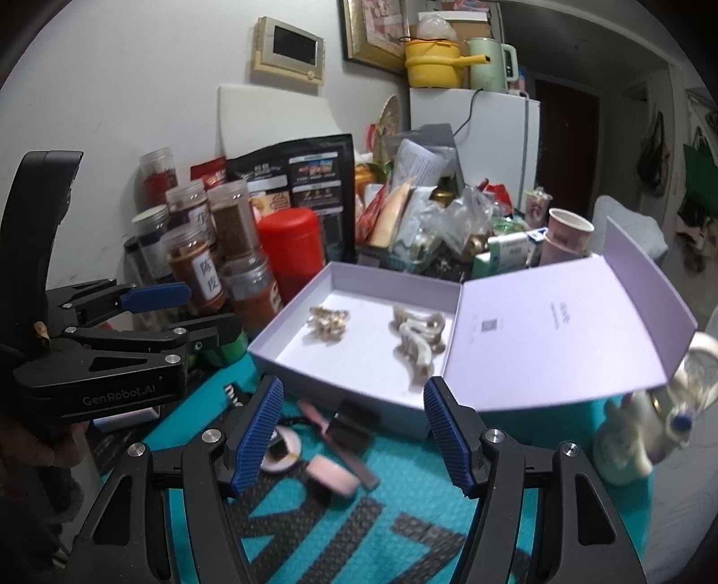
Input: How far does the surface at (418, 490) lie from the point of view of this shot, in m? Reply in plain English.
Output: Depth: 0.218 m.
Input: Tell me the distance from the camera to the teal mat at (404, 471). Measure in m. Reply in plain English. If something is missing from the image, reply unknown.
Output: Depth: 0.236 m.
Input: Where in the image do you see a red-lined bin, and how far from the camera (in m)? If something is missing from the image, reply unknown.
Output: unknown
